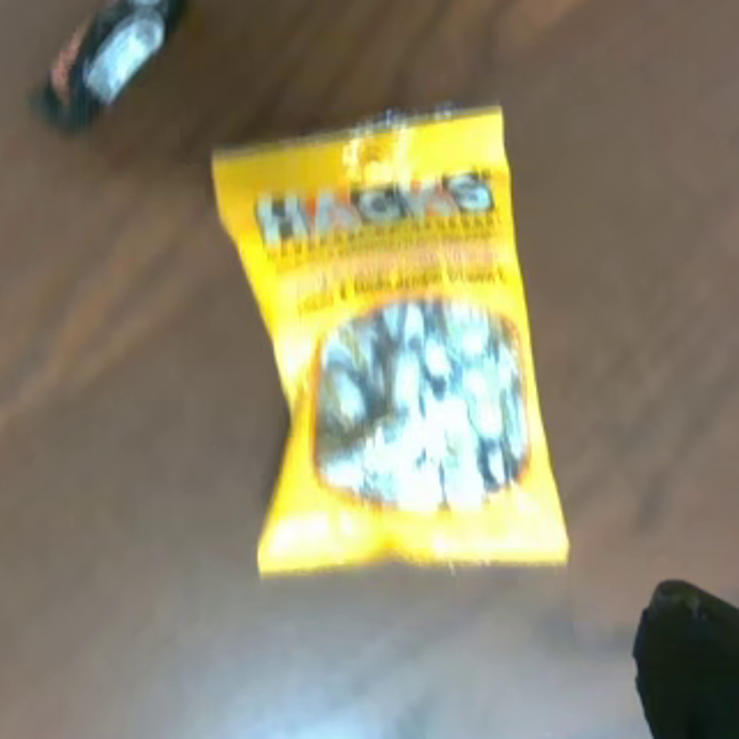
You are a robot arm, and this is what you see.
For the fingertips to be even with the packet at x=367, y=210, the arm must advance 20.0 cm.
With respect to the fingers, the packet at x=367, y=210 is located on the right.
